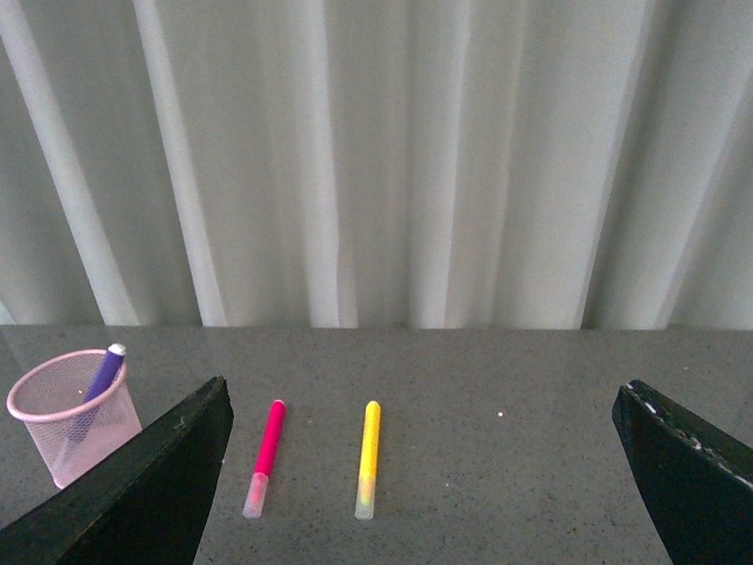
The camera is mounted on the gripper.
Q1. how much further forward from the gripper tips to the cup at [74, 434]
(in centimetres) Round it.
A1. 19

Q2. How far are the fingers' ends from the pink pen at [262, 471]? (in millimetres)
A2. 376

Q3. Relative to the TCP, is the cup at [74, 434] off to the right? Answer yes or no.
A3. no

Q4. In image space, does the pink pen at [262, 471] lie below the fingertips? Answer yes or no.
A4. yes

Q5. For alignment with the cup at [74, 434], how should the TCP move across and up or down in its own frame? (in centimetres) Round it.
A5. left: 25; down: 22

